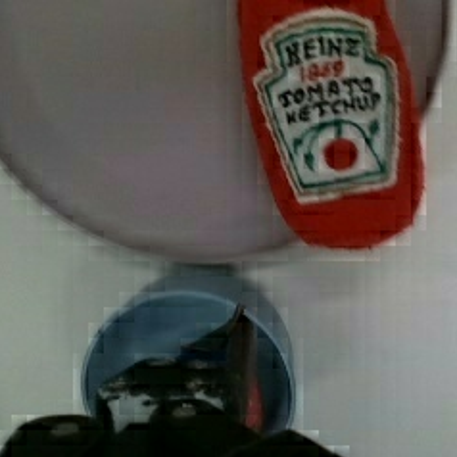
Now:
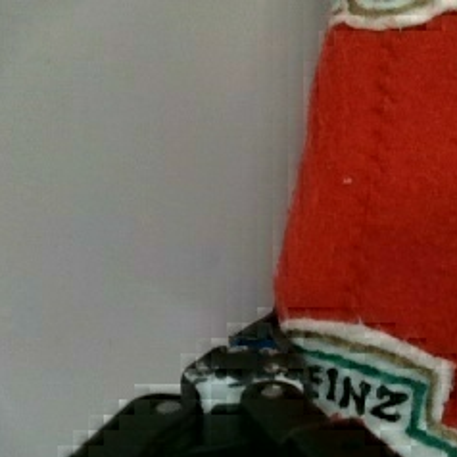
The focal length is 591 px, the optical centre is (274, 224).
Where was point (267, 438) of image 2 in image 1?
on the gripper
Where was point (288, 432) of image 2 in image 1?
on the gripper
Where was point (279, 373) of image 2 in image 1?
on the gripper
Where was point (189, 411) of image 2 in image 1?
on the gripper
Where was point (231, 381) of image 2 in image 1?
on the gripper
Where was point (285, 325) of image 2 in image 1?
on the gripper
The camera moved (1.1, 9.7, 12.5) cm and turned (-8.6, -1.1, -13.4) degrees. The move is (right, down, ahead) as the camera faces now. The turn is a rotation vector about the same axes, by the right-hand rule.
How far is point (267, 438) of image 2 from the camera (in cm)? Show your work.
In image 1: it moves with the camera, so can't triangulate
Depth ≈ 9.3 cm
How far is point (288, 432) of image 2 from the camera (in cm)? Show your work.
In image 1: it moves with the camera, so can't triangulate
Depth ≈ 8.9 cm
